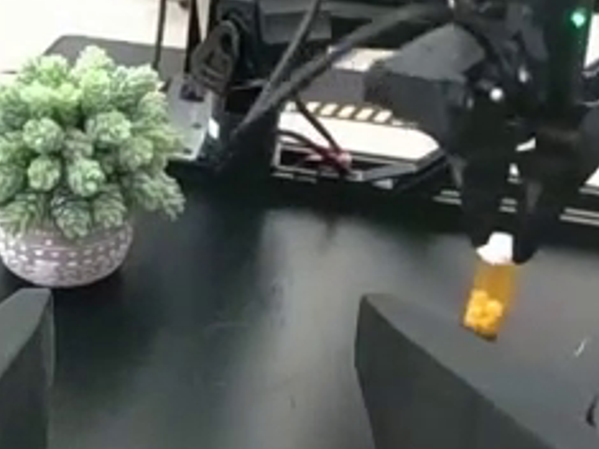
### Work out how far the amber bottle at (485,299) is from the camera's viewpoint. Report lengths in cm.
Looks like 55.7 centimeters.

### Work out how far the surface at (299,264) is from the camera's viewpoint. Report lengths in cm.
Looks like 62.9 centimeters.

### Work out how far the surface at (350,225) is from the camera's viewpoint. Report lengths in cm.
Looks like 68.9 centimeters.

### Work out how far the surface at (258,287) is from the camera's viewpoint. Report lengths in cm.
Looks like 59.7 centimeters.

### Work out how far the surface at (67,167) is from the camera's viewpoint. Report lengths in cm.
Looks like 48.8 centimeters.

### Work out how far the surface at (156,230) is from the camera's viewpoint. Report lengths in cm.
Looks like 63.9 centimeters.

